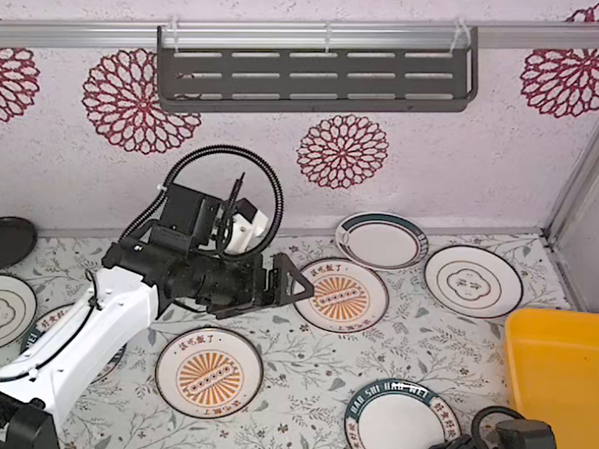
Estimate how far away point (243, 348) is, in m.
1.050
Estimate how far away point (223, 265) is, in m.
0.747
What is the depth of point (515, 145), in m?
1.145
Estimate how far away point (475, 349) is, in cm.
106.6
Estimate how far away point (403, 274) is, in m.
1.184
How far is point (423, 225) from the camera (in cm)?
128.3
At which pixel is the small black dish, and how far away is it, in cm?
(0, 243), 121.6 cm
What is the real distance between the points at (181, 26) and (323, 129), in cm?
32.1
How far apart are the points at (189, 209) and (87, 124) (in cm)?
51.6
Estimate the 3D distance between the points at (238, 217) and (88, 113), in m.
0.451
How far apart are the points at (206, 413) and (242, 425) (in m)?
0.059
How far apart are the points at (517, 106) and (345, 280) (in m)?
0.429
